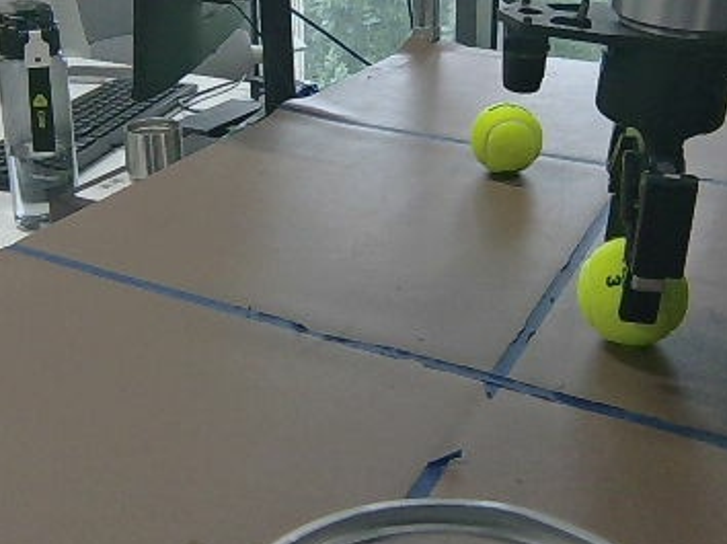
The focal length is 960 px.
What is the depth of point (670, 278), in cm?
53.9
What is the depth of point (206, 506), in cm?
46.7
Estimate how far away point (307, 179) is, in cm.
89.6
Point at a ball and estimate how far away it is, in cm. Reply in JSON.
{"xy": [508, 130], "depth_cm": 87.0}
